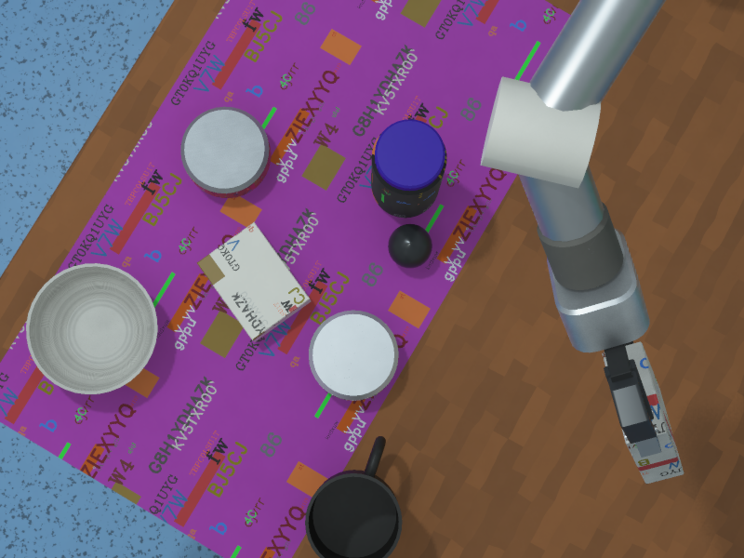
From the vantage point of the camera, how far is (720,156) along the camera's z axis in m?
1.297

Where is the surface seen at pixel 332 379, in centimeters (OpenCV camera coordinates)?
(-3.7, 9.5, 123.6)

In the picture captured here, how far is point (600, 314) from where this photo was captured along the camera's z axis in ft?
2.712

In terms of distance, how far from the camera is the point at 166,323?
127.6 centimetres

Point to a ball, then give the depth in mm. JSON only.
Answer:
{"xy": [410, 245], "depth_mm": 1242}

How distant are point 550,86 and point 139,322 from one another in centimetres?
62.5

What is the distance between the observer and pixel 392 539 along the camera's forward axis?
1192 mm

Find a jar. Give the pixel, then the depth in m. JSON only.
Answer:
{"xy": [407, 167], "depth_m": 1.140}

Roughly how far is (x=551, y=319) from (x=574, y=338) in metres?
0.433

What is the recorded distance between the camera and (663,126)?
4.266 ft

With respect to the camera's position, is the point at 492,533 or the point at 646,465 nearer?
the point at 646,465

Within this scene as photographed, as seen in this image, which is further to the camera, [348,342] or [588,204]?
[348,342]

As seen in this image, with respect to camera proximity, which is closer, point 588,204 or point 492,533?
point 588,204

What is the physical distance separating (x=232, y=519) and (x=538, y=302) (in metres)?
0.361

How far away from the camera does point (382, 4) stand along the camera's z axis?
1.313 metres

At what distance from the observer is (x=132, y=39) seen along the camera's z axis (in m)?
2.117

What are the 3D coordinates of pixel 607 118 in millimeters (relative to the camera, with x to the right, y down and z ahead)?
(233, -159, 1301)

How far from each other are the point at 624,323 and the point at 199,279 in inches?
21.91

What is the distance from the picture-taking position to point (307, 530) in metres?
1.157
